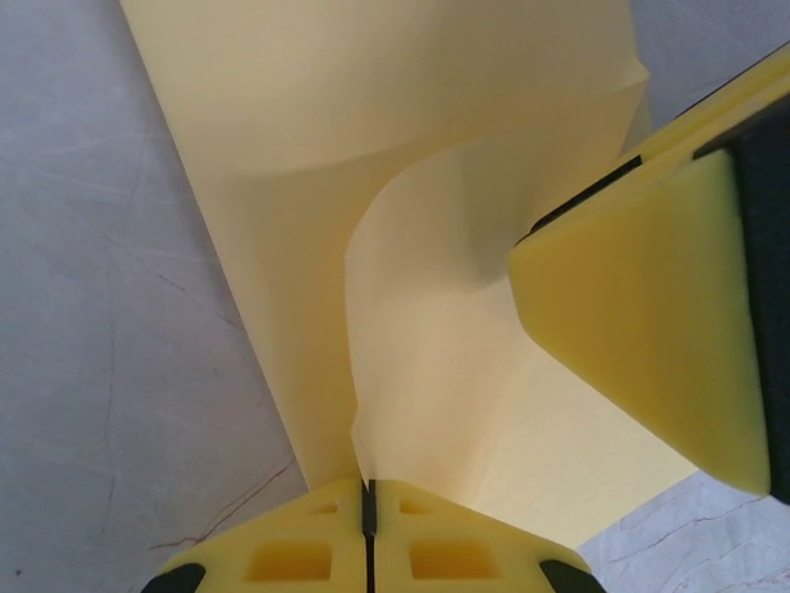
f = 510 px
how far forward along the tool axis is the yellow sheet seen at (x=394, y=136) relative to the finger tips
24 millimeters
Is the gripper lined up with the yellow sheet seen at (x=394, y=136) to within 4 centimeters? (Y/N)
N
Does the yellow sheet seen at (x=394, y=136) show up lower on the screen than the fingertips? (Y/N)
N
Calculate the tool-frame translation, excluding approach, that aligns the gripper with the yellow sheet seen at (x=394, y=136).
4 millimeters right, then 61 millimeters up
